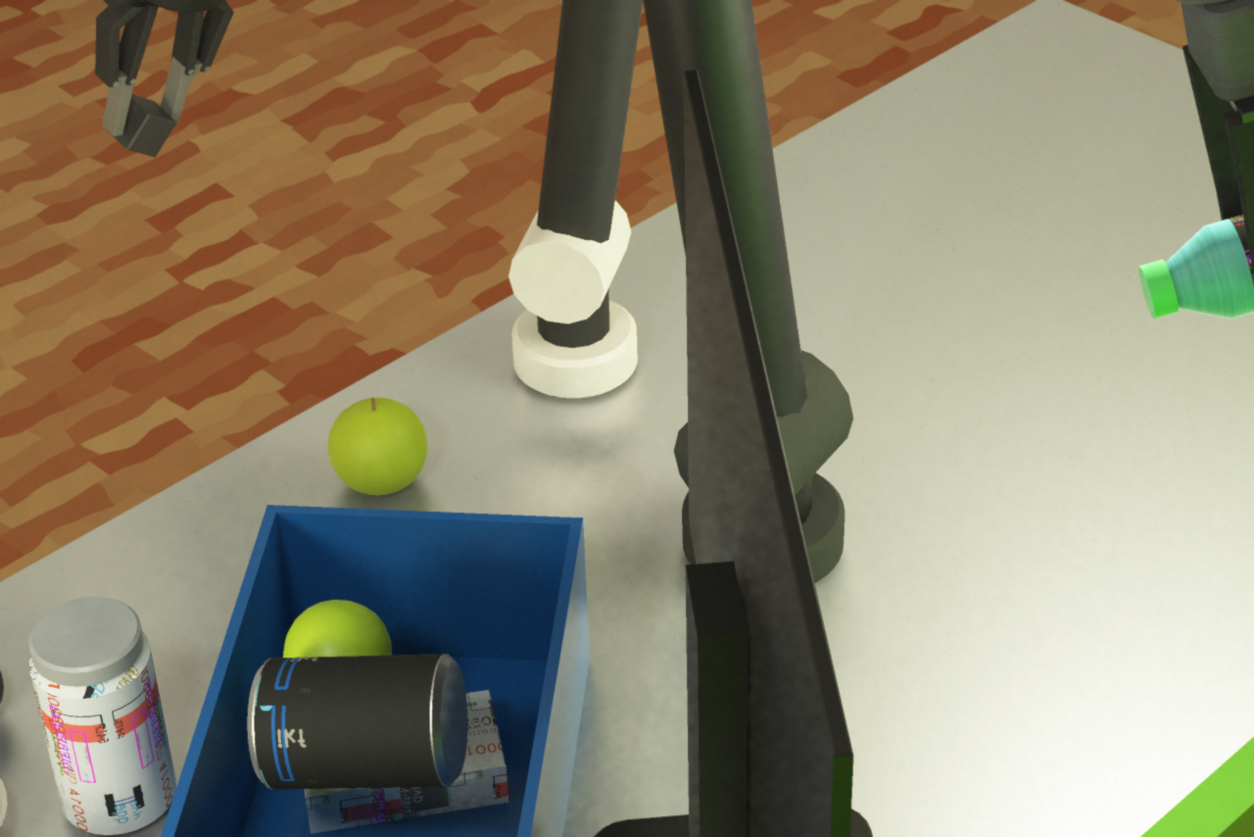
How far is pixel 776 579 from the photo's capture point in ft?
3.627

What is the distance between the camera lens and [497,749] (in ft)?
4.979

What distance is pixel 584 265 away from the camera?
5.836 feet

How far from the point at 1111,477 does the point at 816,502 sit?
22.4 cm

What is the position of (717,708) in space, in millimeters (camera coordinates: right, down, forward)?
(46, 146, 1265)

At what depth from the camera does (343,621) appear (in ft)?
4.778

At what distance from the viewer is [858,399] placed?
184.3cm

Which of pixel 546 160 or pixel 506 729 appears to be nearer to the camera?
pixel 506 729

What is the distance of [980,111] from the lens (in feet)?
7.089

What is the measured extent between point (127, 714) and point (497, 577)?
0.254 metres

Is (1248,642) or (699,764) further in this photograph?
(1248,642)

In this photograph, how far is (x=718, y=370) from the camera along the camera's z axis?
1300mm

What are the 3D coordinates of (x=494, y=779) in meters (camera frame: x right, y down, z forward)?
(-0.080, 0.218, 1.513)

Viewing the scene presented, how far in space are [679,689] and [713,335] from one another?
14.40 inches

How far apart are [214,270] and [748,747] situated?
2.072m

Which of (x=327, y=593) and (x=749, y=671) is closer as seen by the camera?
(x=749, y=671)

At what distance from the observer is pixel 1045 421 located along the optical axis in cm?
181.6
